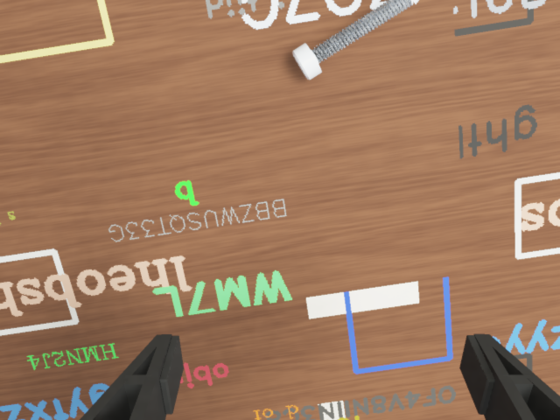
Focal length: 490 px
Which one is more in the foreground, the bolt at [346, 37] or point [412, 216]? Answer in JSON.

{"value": "bolt at [346, 37]"}

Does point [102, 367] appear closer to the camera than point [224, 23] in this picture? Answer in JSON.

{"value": false}

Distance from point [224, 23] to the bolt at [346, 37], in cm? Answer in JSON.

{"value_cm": 5.7}

